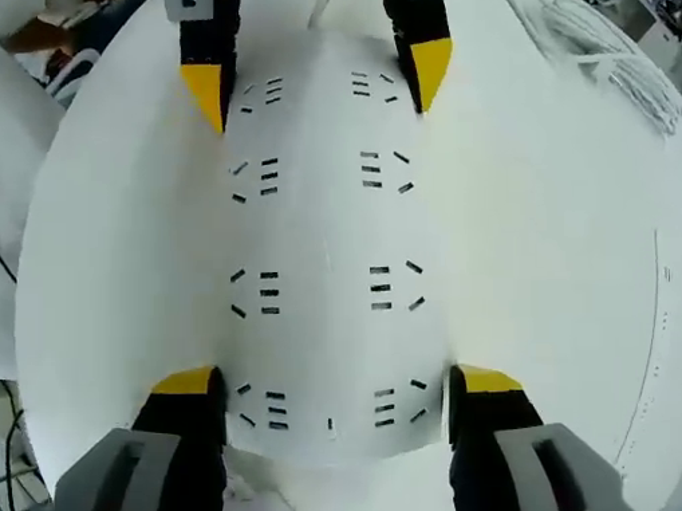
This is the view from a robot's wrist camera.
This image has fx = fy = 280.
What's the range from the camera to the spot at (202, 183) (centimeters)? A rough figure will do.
14 cm.
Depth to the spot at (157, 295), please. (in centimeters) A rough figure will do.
13 cm.
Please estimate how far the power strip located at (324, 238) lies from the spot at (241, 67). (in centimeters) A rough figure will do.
11 cm.
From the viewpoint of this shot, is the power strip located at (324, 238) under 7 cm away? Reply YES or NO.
NO.
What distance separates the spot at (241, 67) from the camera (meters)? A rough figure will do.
0.12 m.
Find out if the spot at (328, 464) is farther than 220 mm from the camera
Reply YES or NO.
NO.
